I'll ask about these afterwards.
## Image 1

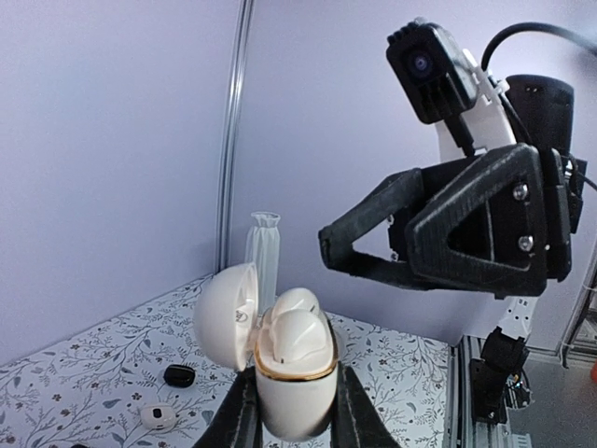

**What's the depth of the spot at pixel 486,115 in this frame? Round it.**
15 cm

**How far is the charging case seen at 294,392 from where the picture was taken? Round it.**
7 cm

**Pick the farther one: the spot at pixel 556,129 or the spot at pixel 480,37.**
the spot at pixel 480,37

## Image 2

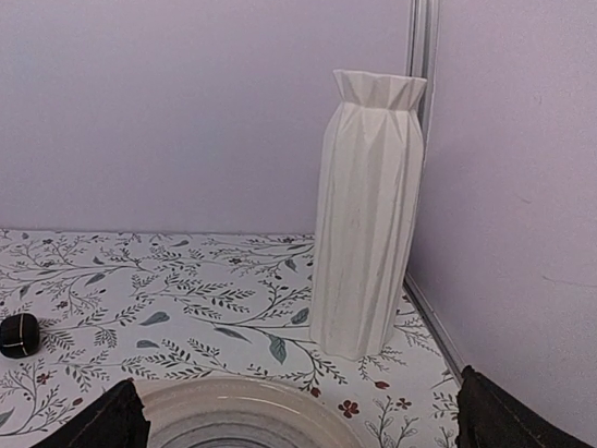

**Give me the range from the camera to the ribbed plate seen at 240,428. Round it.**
23 cm

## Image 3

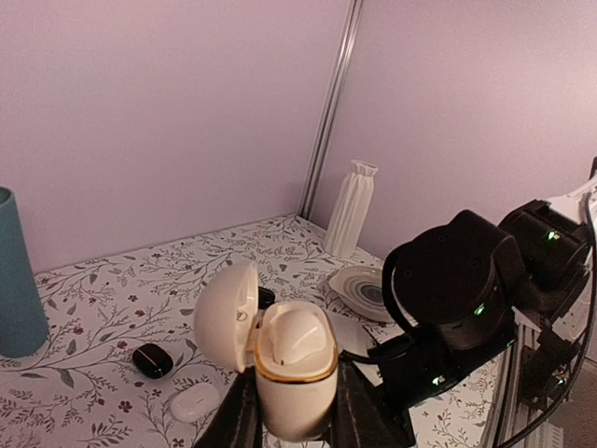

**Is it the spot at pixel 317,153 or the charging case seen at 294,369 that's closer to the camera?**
the charging case seen at 294,369

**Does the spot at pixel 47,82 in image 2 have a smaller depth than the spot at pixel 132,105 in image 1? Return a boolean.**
true

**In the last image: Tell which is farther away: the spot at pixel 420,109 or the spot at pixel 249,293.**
the spot at pixel 420,109

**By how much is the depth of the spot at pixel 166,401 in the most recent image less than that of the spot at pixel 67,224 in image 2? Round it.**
18 cm

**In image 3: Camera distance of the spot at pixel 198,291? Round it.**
55 cm

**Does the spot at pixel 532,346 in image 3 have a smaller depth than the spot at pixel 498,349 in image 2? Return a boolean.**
false

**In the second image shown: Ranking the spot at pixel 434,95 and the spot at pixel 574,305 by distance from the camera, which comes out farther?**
the spot at pixel 434,95

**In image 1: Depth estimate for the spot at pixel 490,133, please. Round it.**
15 cm

